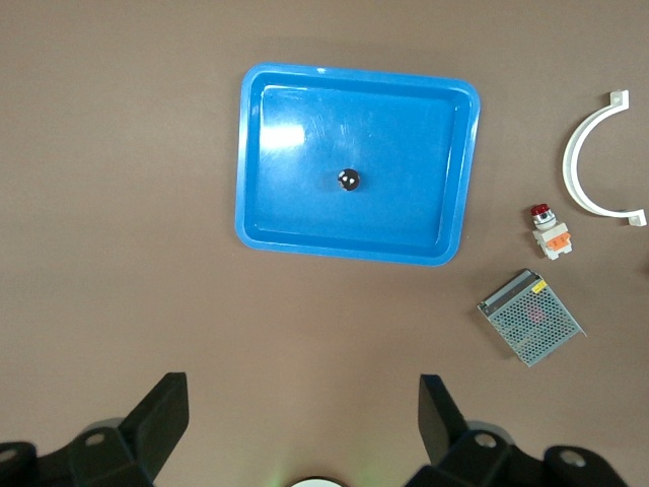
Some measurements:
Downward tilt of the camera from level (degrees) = 79
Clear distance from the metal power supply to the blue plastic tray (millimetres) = 95
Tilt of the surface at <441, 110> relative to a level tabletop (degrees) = 1
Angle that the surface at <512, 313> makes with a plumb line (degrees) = 89
